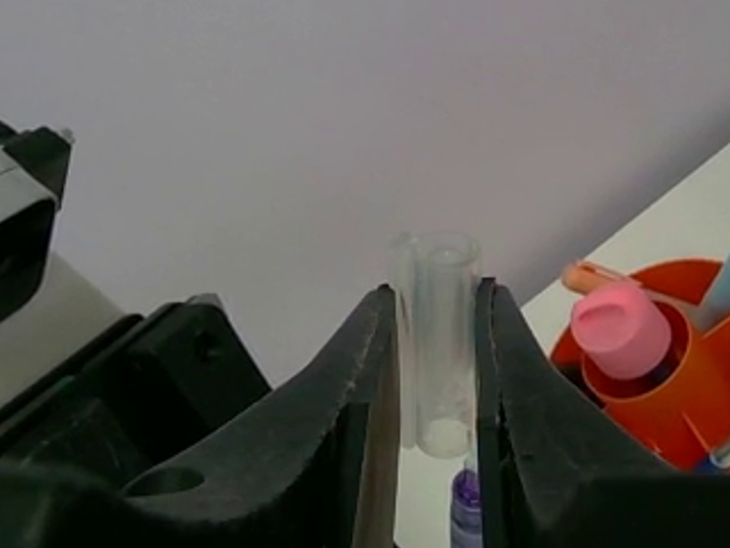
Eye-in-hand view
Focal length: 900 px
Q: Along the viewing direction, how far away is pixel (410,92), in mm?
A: Roughly 618 millimeters.
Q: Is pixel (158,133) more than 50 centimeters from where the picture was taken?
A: Yes.
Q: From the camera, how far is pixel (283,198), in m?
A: I'd estimate 0.648 meters.
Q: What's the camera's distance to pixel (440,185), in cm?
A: Pixel (440,185) sits about 66.3 centimeters away.
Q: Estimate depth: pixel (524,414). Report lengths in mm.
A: I'd estimate 91 millimeters.
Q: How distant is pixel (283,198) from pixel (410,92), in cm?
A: Straight line: 11.8 centimeters.
